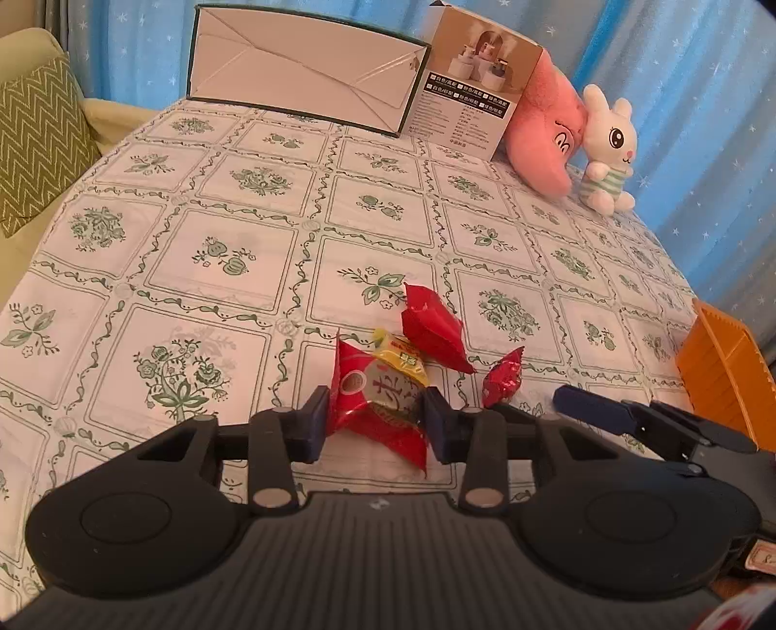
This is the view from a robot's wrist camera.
A gripper sweeps horizontally across the image from the left edge to the right edge. Which does it pass first, the red snack packet near <432, 329> or the white bunny plush?
The red snack packet

Sliding the yellow candy near <402, 355> toward the white bunny plush? Push it left or right, as the camera sees it?
Right

If the picture were flipped upside down, would the red snack packet near <432, 329> be above the white bunny plush?
Yes

